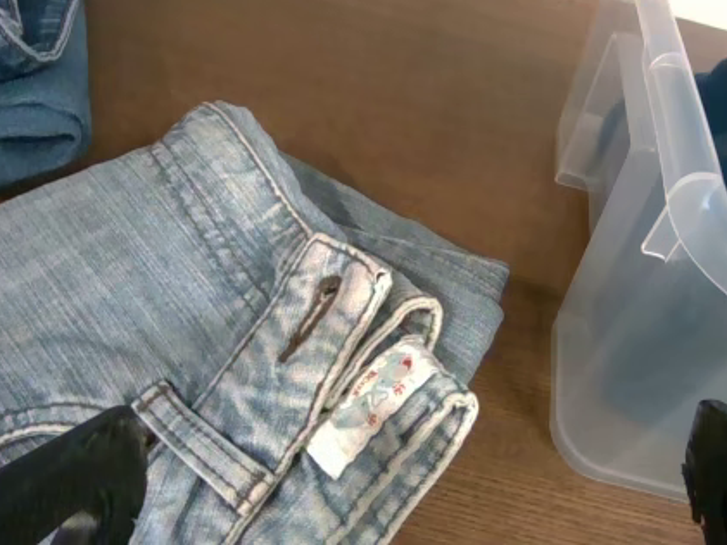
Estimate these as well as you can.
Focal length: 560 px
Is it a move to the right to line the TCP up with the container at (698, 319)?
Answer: yes
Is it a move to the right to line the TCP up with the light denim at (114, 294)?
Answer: no
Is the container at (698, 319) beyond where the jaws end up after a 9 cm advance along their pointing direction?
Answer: no
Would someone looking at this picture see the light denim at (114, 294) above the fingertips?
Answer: yes
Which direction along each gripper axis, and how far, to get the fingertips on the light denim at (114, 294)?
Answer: 10.4 cm left / 3.0 cm down / 9.2 cm forward
